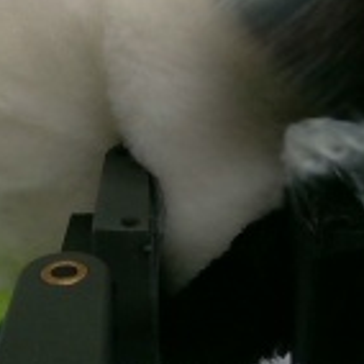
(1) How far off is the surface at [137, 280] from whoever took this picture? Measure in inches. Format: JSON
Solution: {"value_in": 3.1}
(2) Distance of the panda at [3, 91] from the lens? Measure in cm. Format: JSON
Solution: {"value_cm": 9.3}
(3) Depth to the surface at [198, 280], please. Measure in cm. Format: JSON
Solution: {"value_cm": 9.7}
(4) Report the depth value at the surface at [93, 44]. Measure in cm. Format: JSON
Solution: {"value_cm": 8.7}
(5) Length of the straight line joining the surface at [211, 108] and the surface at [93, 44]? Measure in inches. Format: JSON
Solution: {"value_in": 0.8}
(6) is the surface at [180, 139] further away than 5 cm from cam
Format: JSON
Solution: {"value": true}
